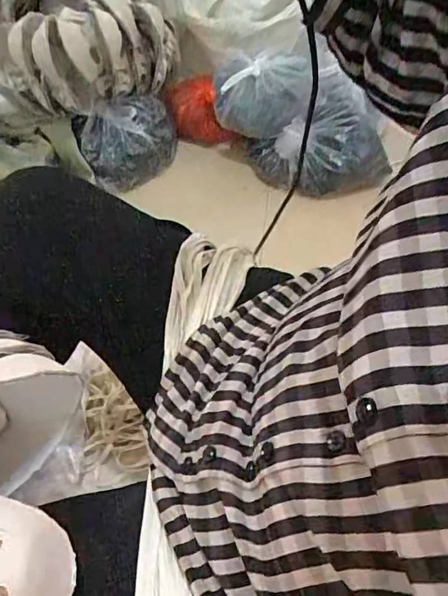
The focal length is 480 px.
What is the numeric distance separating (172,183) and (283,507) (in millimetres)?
1011

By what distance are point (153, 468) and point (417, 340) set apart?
23.3 cm

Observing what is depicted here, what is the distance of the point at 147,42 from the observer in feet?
3.425

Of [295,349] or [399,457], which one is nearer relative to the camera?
[399,457]

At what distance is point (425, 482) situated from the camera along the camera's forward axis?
7.25 inches

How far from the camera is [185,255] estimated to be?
1.597 ft

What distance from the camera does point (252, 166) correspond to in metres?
1.179

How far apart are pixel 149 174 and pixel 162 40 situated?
0.279 m

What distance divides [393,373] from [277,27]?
3.608 feet

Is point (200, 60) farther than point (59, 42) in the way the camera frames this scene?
Yes

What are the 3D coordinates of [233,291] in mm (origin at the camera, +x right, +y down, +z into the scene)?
(9, -5, 469)

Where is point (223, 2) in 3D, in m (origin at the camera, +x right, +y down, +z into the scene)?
(-0.003, -0.646, 1.116)

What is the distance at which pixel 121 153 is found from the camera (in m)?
1.073

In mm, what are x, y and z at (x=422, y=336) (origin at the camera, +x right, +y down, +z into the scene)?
(85, 17, 211)

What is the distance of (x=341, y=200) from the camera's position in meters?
1.098

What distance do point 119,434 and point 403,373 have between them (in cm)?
68.1

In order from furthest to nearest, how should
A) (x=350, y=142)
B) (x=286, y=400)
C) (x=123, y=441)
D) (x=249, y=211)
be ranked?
(x=249, y=211)
(x=350, y=142)
(x=123, y=441)
(x=286, y=400)

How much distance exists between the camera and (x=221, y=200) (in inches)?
47.96

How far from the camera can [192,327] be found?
447mm

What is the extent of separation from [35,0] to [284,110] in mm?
568

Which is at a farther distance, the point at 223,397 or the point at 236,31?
the point at 236,31

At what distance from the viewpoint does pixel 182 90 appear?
110.0 centimetres

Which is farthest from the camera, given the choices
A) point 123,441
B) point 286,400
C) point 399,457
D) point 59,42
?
point 59,42
